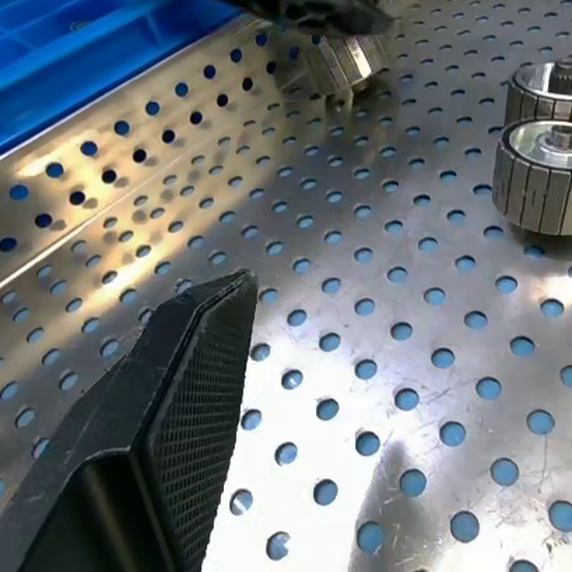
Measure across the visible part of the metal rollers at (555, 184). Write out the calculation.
Actual size ≈ 3.4 cm
Edge pixels: (549, 236), (563, 120)
Apparent size = √((563 − 549)² + (236 − 120)²) = 117 px
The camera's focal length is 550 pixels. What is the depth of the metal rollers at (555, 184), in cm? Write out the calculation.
Depth = focal length × actual size ÷ apparent size = 550 × 3.4 ÷ 117 = 16.0 cm
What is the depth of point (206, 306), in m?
0.08
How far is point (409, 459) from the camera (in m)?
0.13
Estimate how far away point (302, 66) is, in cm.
27.0
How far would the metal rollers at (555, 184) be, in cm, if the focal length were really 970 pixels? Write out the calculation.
Depth = focal length × actual size ÷ apparent size = 970 × 3.4 ÷ 117 = 28.2 cm
